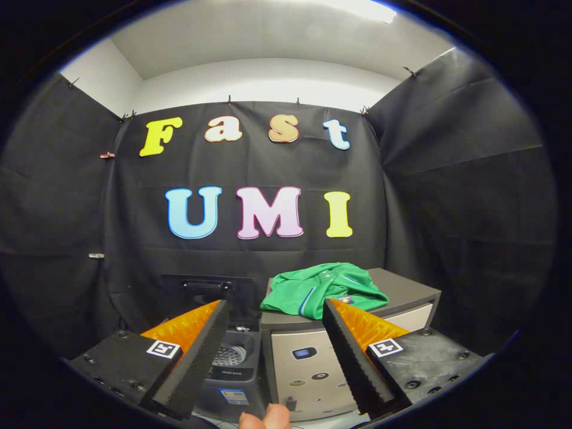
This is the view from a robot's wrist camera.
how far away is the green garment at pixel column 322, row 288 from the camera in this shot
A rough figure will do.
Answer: About 14 in.
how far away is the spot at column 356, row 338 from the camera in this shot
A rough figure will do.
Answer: About 3 in.
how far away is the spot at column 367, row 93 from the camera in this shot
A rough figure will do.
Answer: About 51 in.
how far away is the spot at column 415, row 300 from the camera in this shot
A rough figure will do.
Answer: About 11 in.
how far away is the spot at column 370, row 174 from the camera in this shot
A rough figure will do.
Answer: About 44 in.
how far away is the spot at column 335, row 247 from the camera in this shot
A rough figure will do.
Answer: About 41 in.
